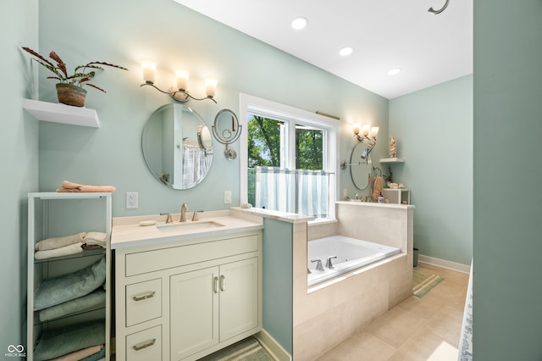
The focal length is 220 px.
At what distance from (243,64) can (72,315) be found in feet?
8.15

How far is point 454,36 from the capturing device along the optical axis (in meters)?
2.32

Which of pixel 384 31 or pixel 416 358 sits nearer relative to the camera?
pixel 416 358

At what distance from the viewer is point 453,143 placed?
3.33 meters

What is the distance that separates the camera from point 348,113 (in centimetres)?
339

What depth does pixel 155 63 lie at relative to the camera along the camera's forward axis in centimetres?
178

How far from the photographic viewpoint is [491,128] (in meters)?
0.49

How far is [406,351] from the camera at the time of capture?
1.70m

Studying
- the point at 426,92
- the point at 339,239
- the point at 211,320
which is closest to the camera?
the point at 211,320

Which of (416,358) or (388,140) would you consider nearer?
(416,358)

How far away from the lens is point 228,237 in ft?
5.25

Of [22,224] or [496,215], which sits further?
[22,224]

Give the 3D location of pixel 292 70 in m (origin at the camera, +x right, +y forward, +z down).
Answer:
(0.26, 2.70, -1.34)

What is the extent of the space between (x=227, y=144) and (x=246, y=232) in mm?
933

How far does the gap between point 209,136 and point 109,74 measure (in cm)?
85

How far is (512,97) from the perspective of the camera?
0.46m

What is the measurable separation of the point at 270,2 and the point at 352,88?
200 cm

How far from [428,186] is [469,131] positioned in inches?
37.6

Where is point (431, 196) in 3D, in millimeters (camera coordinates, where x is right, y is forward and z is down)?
(2580, 3557, 252)

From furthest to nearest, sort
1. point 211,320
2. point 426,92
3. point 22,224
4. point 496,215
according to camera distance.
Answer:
point 426,92 → point 211,320 → point 22,224 → point 496,215

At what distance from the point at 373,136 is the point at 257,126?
2112mm

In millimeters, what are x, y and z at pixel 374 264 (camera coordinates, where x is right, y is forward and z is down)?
(1011, 2156, 821)

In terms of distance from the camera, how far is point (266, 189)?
258cm
